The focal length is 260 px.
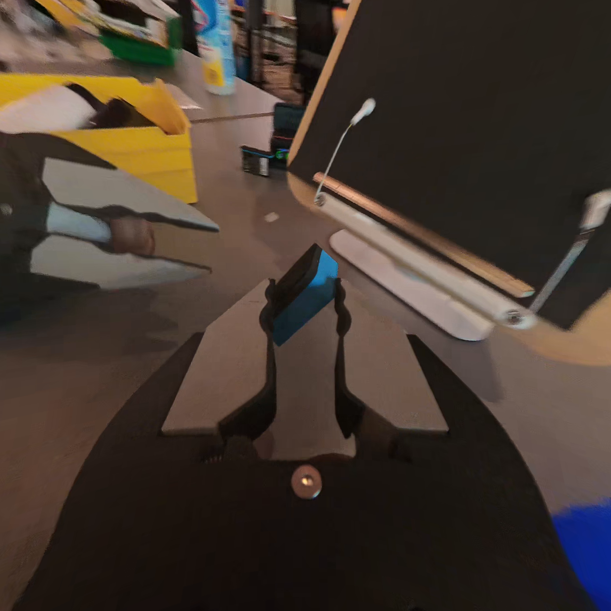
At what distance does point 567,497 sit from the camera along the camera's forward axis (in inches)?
7.89

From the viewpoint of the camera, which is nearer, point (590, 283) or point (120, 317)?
point (590, 283)

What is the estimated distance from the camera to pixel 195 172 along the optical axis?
0.44 meters

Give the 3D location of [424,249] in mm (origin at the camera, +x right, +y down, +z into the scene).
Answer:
(104, -49, 223)

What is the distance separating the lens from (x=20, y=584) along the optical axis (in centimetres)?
13.9

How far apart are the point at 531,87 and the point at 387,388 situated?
0.24 m

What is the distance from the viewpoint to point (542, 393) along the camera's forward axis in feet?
0.84

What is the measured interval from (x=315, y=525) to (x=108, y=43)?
4.149ft

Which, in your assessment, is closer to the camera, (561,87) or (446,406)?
(446,406)

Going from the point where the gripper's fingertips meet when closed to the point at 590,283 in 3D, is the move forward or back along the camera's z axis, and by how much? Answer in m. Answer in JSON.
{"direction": "forward", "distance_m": 0.023}

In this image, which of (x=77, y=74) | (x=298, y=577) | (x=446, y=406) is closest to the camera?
(x=298, y=577)

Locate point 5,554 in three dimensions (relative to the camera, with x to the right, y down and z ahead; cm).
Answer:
(-17.0, 14.1, 14.5)

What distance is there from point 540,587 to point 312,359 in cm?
21.1

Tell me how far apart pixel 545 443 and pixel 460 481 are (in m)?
0.26

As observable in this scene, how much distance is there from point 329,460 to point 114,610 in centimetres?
18.2

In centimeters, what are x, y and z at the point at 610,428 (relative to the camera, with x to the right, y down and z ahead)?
(28.7, 11.6, 24.1)

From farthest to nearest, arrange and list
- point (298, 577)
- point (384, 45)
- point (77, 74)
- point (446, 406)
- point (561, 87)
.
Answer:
point (77, 74), point (384, 45), point (561, 87), point (446, 406), point (298, 577)

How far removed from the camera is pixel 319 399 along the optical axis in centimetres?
22.4

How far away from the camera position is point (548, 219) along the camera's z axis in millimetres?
183

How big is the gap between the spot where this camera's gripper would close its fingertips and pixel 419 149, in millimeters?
166

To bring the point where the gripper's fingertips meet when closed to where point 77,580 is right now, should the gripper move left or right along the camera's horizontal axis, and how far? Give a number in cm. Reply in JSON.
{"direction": "left", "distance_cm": 3.4}

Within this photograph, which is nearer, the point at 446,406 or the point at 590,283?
the point at 446,406

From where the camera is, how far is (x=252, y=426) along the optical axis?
0.07 m

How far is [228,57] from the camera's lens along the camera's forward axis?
67.4 cm

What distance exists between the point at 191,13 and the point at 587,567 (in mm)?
2606

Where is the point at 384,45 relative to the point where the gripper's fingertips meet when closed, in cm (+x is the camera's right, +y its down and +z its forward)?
(6.9, -21.0, 6.8)

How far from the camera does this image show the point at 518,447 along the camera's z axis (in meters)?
0.22
